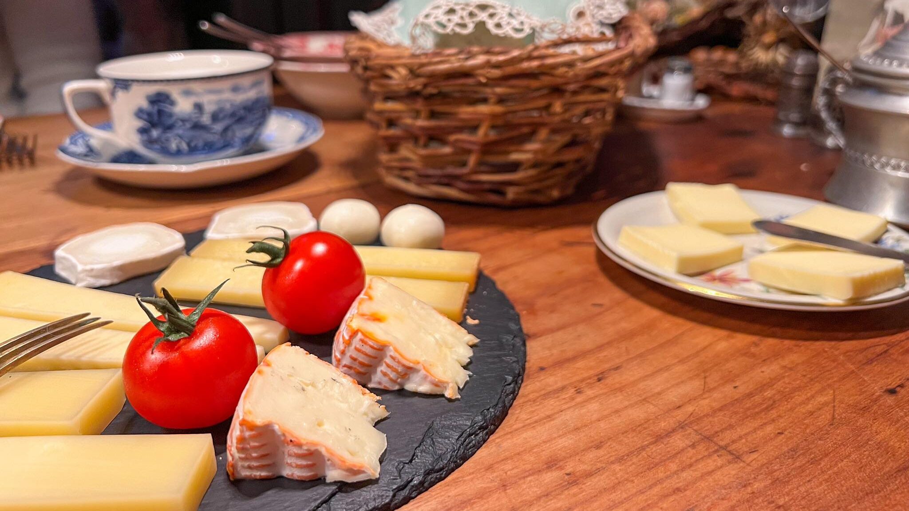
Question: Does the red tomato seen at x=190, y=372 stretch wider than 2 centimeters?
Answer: yes

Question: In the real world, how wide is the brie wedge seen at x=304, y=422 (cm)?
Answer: 4.9

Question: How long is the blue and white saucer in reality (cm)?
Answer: 15.0

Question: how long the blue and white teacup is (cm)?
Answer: 11.2

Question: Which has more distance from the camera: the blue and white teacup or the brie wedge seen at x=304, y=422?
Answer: blue and white teacup

